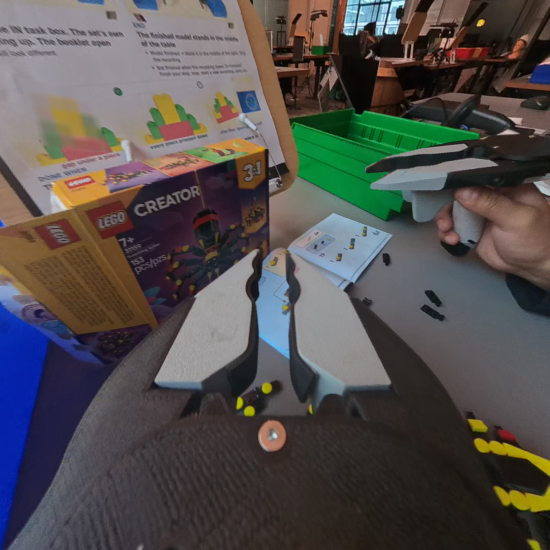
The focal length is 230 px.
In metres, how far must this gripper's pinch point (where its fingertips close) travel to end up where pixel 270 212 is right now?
0.268

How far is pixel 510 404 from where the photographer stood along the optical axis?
0.187 meters

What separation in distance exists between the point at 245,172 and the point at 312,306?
15.9 centimetres

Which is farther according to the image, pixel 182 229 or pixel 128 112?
pixel 128 112

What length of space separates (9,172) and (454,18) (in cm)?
743.7

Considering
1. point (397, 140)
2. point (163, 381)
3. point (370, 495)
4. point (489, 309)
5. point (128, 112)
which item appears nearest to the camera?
point (370, 495)

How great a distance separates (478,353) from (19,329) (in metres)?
0.402

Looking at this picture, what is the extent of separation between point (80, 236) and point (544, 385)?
1.229ft

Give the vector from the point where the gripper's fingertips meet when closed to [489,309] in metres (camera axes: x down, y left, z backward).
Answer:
(0.053, -0.238, -0.104)

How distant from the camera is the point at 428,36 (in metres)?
3.019

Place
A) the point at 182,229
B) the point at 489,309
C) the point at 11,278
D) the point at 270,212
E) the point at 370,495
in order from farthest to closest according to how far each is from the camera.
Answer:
the point at 270,212 → the point at 489,309 → the point at 182,229 → the point at 11,278 → the point at 370,495

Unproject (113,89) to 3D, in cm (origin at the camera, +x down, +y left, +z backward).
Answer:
(-16.9, 14.7, -21.0)

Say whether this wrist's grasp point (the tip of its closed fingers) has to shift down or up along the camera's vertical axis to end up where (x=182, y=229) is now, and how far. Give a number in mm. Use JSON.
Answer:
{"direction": "up", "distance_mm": 22}

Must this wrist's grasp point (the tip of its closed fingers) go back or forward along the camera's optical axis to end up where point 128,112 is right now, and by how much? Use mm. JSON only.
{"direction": "forward", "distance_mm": 67}

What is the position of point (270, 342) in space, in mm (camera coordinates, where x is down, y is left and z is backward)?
(65, 4, -222)

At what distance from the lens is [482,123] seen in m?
0.592

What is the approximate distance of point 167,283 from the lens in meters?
0.205

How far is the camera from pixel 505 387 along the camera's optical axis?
7.74 inches

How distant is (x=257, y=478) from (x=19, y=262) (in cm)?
17.0

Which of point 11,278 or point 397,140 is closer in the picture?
point 11,278

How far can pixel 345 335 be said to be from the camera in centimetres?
7.8

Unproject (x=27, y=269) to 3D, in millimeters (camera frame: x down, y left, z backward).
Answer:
(-3, 143, -133)

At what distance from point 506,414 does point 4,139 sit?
43.9 cm

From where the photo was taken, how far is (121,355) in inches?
8.34

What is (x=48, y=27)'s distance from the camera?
181 millimetres

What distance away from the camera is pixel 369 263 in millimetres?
303

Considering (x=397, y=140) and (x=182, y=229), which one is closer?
(x=182, y=229)
